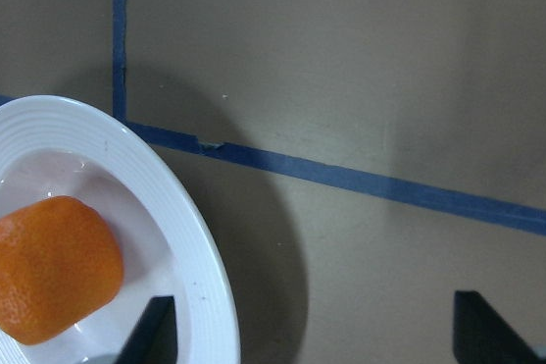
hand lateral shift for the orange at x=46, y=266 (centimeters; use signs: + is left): +12
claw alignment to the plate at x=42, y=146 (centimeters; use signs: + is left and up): (+14, +4)
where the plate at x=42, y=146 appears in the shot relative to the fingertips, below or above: above
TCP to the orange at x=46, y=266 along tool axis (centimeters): 6
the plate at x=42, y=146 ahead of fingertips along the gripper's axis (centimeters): 9
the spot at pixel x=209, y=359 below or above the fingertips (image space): below
